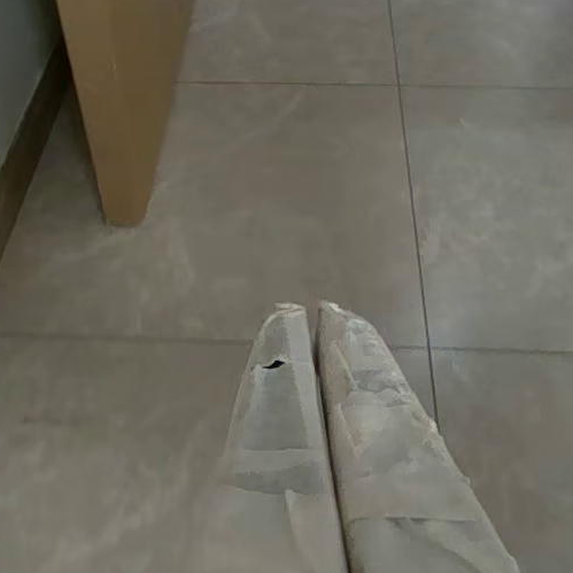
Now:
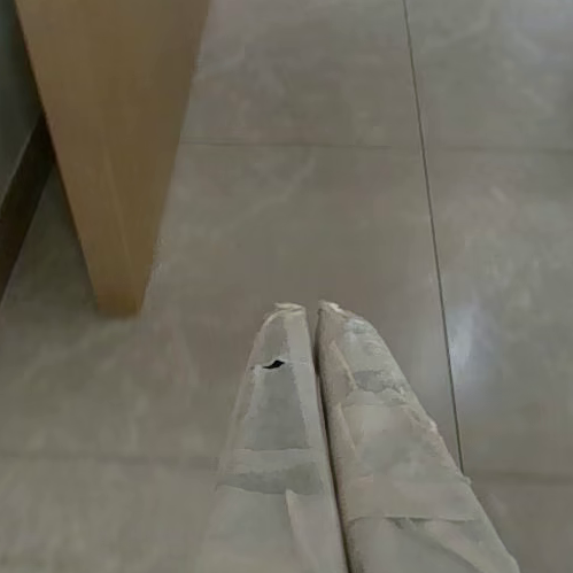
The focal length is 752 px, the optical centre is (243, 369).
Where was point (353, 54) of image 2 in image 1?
[335, 8]
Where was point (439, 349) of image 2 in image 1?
[410, 250]
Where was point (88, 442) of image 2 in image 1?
[98, 326]
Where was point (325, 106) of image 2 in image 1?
[310, 52]
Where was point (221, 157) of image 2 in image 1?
[214, 95]
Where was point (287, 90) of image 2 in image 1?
[275, 38]
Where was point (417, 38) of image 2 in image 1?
out of view
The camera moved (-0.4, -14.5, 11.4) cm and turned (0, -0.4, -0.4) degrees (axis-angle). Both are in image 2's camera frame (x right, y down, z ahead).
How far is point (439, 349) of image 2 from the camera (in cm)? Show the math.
In image 1: (410, 250)
Lens distortion: small
Corrected for the turn = (410, 250) rotated by (0, 0.4, 0.4) degrees = (416, 251)
Shift in y = 251 - 349 = -98 px
Pixels from centre = 251 - 369 = -118 px
Depth = (focal length * move down - pixels from centre * move ahead) / shift = (752 * (-14.5) - (-118) * 11.4) / (-98) = (-10904 - (-1345.2)) / (-98) = -9558.8 / (-98) = 97.5 cm
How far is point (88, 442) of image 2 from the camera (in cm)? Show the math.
In image 1: (98, 326)
Lens distortion: small
Corrected for the turn = (98, 326) rotated by (0, 0.4, 0.4) degrees = (104, 325)
Shift in y = 325 - 442 = -117 px
Pixels from centre = 325 - 369 = -44 px
Depth = (focal length * move down - pixels from centre * move ahead) / shift = (752 * (-14.5) - (-44) * 11.4) / (-117) = (-10904 - (-501.6)) / (-117) = -10402.4 / (-117) = 88.9 cm
